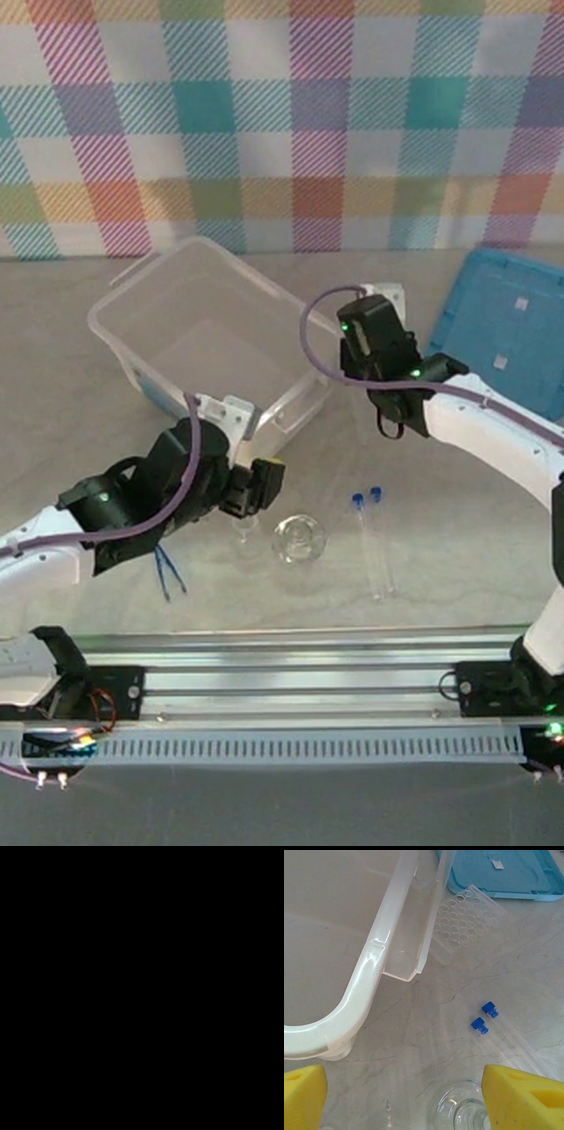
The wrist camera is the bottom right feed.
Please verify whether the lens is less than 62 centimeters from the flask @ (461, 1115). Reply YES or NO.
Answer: YES
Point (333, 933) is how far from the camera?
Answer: Close to 32.3 centimeters.
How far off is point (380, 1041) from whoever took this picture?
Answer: 27.1 centimeters.
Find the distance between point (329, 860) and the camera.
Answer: Maybe 25.0 centimeters.
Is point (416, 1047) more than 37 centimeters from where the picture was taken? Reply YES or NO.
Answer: NO
